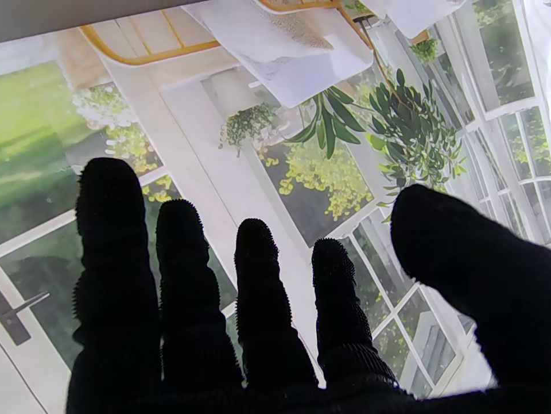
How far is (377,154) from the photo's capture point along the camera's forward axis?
61.1 cm

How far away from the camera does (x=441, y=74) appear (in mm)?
806

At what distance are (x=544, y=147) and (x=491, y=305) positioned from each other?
1134mm

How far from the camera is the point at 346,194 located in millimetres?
559

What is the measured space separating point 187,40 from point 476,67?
0.81 m

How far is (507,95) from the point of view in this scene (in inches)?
35.17

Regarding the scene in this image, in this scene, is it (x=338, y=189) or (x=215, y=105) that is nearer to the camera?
(x=215, y=105)

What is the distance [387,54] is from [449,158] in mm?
277

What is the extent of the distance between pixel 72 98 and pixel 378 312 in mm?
567

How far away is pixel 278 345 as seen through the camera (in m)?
0.11

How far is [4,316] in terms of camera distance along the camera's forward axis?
1.097 feet

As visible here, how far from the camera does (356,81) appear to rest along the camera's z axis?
620 mm

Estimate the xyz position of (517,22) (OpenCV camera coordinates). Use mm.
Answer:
(619, -475, 825)

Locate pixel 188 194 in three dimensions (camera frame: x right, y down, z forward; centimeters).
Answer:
(-12.2, -1.7, 43.1)

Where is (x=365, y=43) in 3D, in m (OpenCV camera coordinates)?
(0.185, -0.338, 0.657)

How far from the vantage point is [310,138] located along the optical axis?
537 millimetres

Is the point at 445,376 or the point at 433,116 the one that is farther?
the point at 433,116

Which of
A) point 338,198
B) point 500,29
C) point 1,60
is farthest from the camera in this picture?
point 500,29

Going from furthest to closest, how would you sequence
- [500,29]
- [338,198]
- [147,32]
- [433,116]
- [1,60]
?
[500,29]
[433,116]
[338,198]
[147,32]
[1,60]

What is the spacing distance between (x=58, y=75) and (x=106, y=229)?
40.9 cm

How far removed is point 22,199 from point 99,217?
1.195ft

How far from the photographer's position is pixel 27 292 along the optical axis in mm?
344

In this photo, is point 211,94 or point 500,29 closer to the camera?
point 211,94
